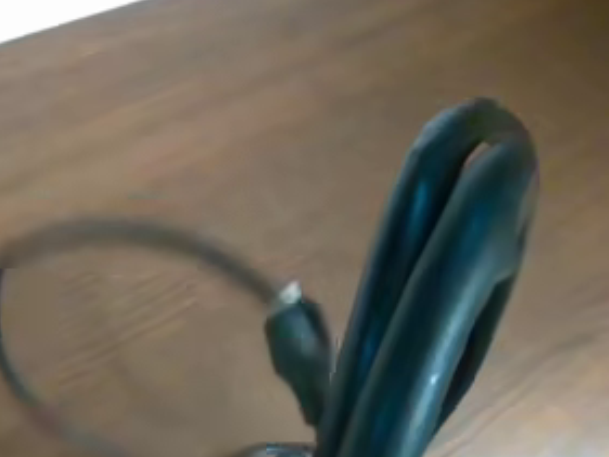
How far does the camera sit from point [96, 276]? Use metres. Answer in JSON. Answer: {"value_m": 0.459}
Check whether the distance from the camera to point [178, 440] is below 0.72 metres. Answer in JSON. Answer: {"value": true}
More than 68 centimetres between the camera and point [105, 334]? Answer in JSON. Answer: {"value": false}
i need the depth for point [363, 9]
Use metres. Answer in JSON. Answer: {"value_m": 0.633}
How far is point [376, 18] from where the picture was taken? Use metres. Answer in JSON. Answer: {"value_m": 0.631}
